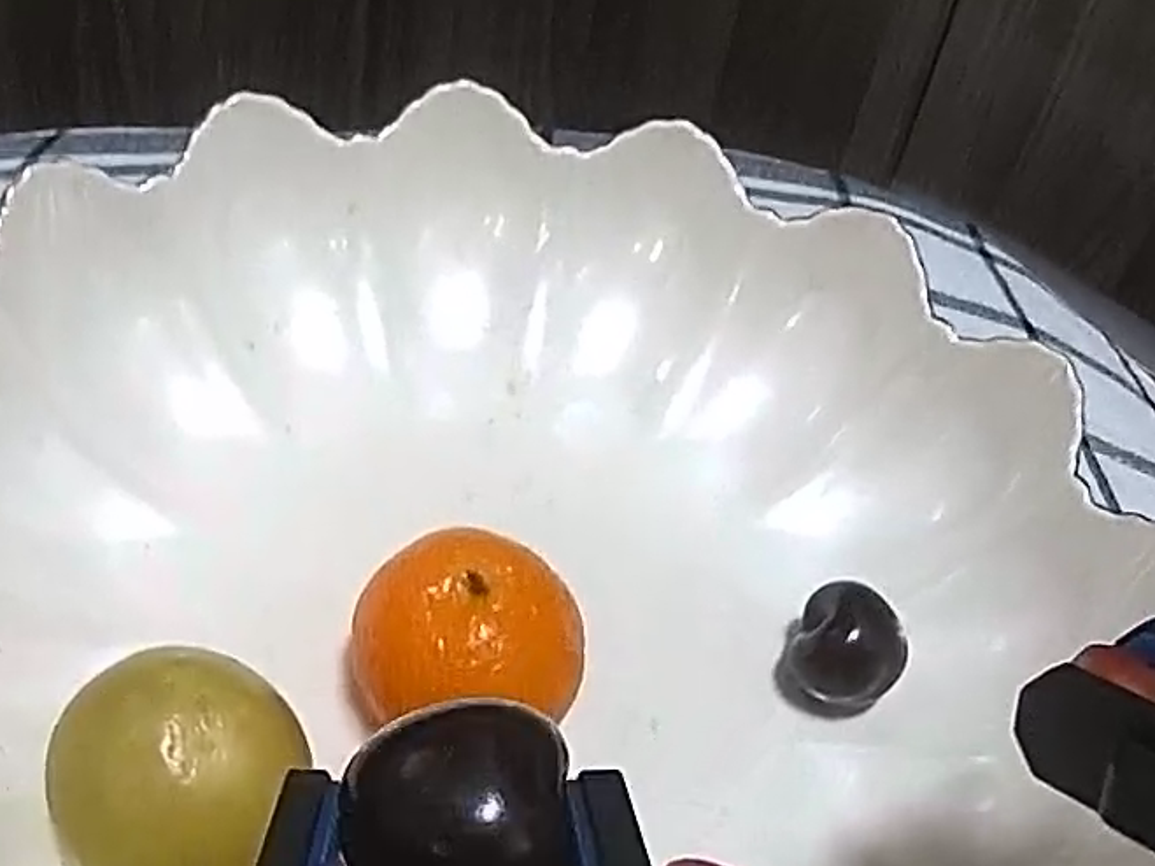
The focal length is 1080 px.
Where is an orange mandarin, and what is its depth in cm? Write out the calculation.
Position in the image: (467, 626)
Edge pixels: (350, 631), (584, 622)
Span in the image = √((584 - 350)² + (631 - 622)²) = 234 px
Actual span ≈ 4.6 cm
Distance = focal length · actual span / span in the image = 1080 · 4.6 / 234 = 21.2 cm
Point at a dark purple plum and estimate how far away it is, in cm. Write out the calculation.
Position in the image: (461, 828)
Edge pixels: (340, 832), (569, 818)
Span in the image = √((569 - 340)² + (832 - 818)²) = 229 px
Actual span ≈ 2.5 cm
Distance = focal length · actual span / span in the image = 1080 · 2.5 / 229 = 11.8 cm
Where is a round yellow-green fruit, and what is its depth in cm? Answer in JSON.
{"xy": [169, 766], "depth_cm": 16.3}
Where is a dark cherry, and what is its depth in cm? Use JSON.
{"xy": [843, 644], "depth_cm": 22.6}
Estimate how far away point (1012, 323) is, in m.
0.357
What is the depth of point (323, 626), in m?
0.238
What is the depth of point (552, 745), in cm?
11.7
